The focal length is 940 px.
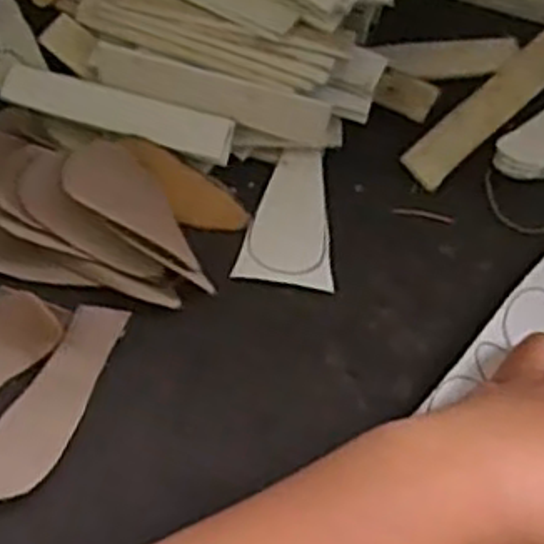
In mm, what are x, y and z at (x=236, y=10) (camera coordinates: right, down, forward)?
(-16, -114, 407)

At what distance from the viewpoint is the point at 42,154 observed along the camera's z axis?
39.6 cm

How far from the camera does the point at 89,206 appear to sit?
39.3cm

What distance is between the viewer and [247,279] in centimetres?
40.3

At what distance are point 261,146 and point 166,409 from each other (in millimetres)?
128

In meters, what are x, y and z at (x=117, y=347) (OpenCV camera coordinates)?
(-0.063, 0.031, 0.381)

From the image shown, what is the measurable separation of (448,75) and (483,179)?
55 millimetres

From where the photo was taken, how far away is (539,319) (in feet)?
1.320

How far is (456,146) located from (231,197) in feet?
0.351

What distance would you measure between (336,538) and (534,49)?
27.5 cm

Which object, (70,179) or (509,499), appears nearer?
(509,499)

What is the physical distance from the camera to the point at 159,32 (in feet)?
1.355

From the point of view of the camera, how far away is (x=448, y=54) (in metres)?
0.456

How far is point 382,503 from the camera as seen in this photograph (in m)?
0.304

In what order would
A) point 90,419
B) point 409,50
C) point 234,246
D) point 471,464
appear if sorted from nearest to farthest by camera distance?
point 471,464 → point 90,419 → point 234,246 → point 409,50

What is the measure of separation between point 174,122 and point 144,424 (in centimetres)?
13.4

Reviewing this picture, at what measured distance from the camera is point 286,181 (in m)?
0.425

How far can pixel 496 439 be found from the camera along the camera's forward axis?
0.318m

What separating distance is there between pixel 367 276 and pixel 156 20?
147 millimetres

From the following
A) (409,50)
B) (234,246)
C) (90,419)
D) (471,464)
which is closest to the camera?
(471,464)

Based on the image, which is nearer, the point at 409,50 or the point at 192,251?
the point at 192,251

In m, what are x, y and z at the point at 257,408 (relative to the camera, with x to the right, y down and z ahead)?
(-0.006, 0.055, 0.388)
